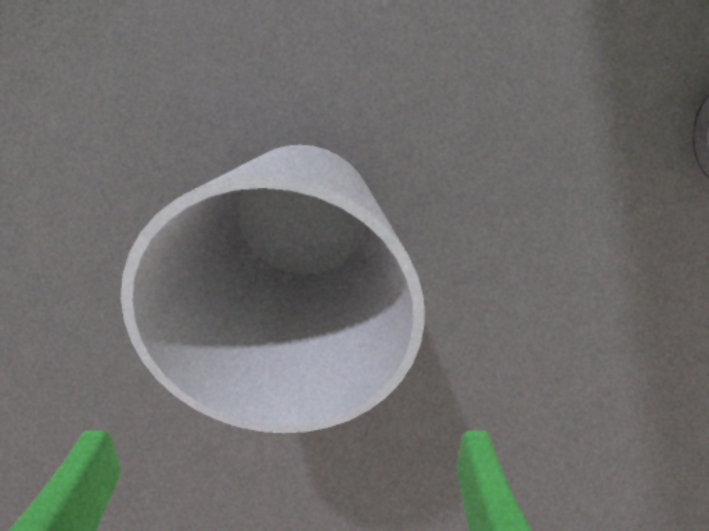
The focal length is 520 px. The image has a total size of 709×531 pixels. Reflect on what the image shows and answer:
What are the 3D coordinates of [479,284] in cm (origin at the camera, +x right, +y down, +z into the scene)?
(5.3, 0.8, 22.1)

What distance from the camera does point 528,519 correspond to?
28.8 cm

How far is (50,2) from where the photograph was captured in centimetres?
17.3

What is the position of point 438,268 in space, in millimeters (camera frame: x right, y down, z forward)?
(35, 1, 218)

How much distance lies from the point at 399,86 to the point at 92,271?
14.8 centimetres

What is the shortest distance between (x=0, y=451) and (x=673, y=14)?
35.6cm

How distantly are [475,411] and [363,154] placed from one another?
0.139 m

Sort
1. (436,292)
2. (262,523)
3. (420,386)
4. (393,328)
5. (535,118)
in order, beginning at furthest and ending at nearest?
(262,523) > (420,386) > (436,292) > (535,118) > (393,328)

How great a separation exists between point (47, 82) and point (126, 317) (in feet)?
0.344

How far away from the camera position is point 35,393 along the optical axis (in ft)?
0.824

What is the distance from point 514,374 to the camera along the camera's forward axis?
24.2cm

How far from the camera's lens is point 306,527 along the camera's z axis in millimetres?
294

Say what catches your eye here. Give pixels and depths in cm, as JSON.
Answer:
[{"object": "cup", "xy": [274, 295], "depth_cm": 20.1}]

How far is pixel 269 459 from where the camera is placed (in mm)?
270

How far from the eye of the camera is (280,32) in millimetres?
177

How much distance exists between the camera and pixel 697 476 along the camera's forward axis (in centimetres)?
27.1

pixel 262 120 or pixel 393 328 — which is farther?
pixel 262 120

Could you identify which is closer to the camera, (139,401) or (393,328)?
(393,328)
